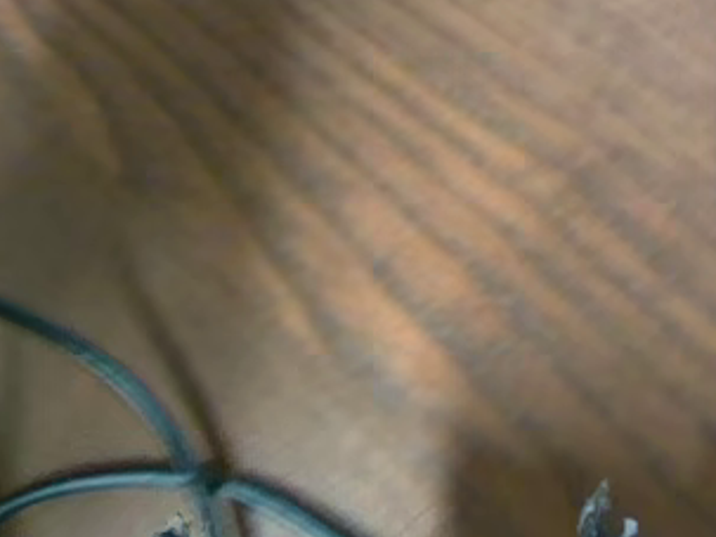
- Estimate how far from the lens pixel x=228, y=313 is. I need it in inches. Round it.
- about 7 inches
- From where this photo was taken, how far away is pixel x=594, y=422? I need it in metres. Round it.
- about 0.16 metres
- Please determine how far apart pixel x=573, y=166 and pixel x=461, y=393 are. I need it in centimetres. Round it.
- about 6 centimetres
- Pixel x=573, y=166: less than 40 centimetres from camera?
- yes
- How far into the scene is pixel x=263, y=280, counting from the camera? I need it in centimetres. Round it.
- about 19 centimetres
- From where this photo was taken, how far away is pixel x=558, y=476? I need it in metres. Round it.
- about 0.16 metres
